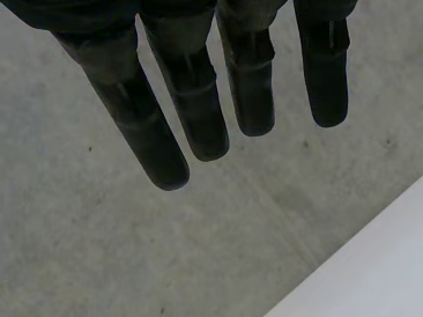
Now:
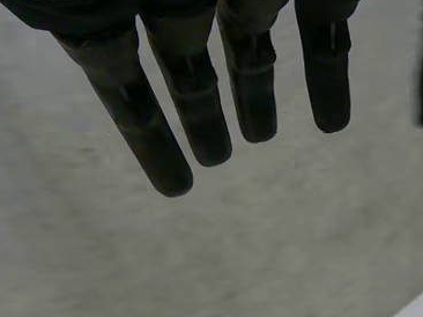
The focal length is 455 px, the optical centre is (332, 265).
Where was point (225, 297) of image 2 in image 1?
[313, 124]
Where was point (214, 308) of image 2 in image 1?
[304, 134]
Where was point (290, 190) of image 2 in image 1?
[362, 11]
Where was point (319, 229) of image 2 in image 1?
[393, 51]
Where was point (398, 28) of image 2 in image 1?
out of view
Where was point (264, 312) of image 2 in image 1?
[348, 137]
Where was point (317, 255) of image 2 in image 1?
[392, 77]
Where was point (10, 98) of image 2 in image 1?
out of view
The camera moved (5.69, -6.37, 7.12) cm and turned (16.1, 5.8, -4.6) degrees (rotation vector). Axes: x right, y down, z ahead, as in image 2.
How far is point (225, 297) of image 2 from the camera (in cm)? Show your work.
Match in image 1: (313, 124)
Lens distortion: small
Corrected for the turn = (313, 124) rotated by (-16.1, -5.8, 4.6) degrees = (274, 253)
Shift in x = 274 − 225 = 49 px
Pixels from centre = 274 − 332 = -58 px
Depth = (focal length × move right − pixels from centre × move ahead) ÷ shift = (455 × 5.69 − (-58) × 7.12) ÷ 49 = (2588.95 − (-412.96)) ÷ 49 = 3001.91 ÷ 49 = 61.3 cm
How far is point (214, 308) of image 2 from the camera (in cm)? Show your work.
Match in image 1: (304, 134)
Lens distortion: small
Corrected for the turn = (304, 134) rotated by (-16.1, -5.8, 4.6) degrees = (264, 261)
Shift in x = 264 − 214 = 50 px
Pixels from centre = 264 − 332 = -68 px
Depth = (focal length × move right − pixels from centre × move ahead) ÷ shift = (455 × 5.69 − (-68) × 7.12) ÷ 50 = (2588.95 − (-484.16)) ÷ 50 = 3073.11 ÷ 50 = 61.5 cm
